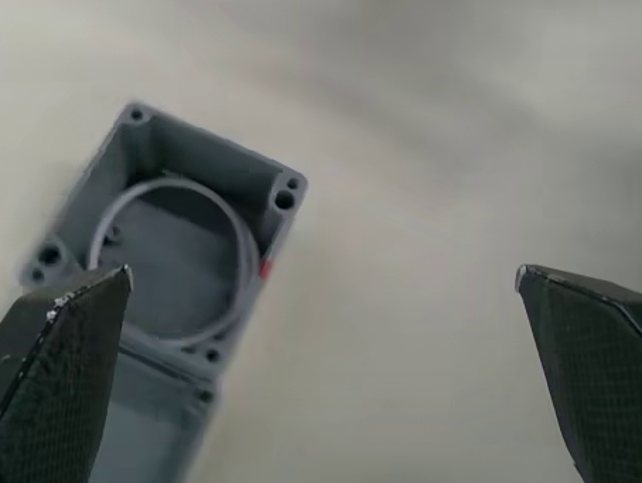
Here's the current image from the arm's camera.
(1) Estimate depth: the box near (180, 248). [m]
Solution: 0.217 m from the camera.
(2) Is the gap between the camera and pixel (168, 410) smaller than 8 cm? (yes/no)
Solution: no
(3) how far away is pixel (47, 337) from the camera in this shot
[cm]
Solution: I'd say 6.5 cm.
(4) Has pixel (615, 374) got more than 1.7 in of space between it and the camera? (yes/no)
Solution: yes
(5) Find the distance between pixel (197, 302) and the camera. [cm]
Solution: About 21.0 cm from the camera.
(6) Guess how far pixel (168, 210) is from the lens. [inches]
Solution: Maybe 8.7 in.
